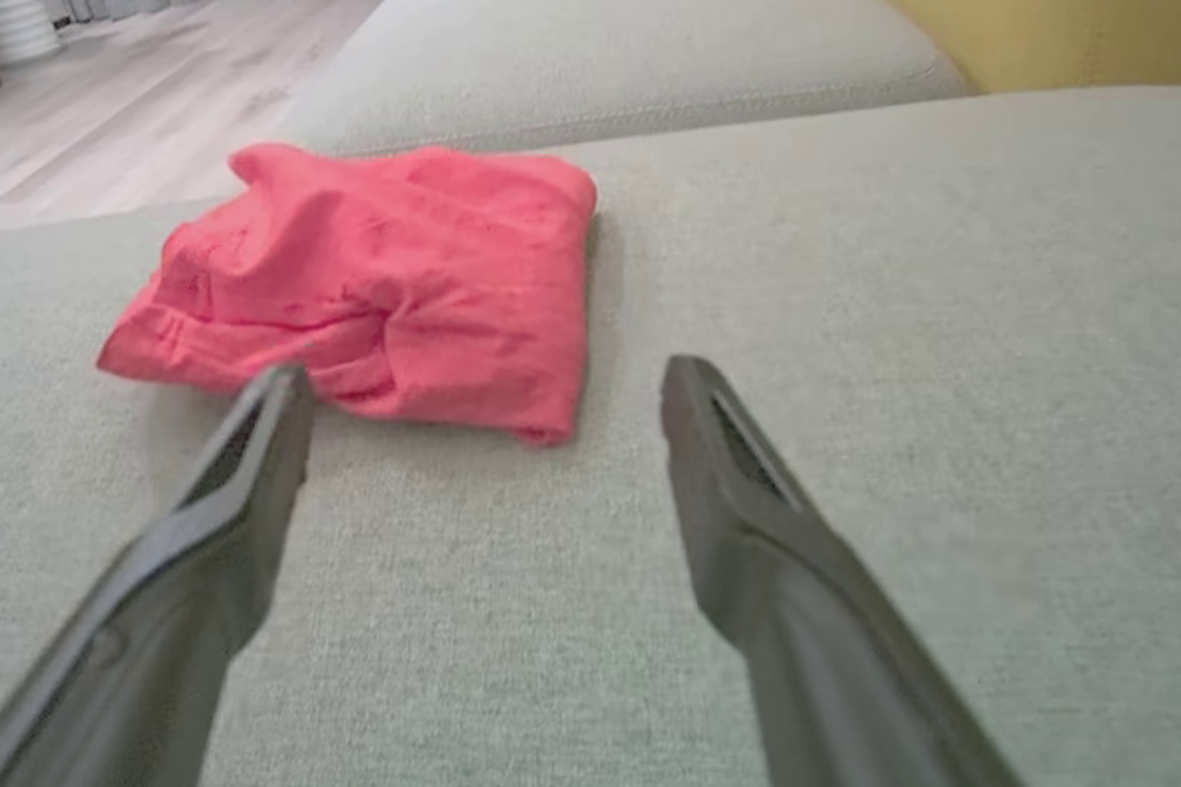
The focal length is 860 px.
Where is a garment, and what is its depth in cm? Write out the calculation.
Pixel: (391, 269)
Edge pixels: (169, 240), (584, 307)
Apparent size = √((584 − 169)² + (307 − 240)²) = 420 px
Physical size ≈ 13.3 cm
Distance from the camera = focal length × physical size / apparent size = 860 × 13.3 / 420 = 27.2 cm
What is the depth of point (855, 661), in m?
0.07
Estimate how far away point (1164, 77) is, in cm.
53.3
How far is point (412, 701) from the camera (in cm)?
19.5
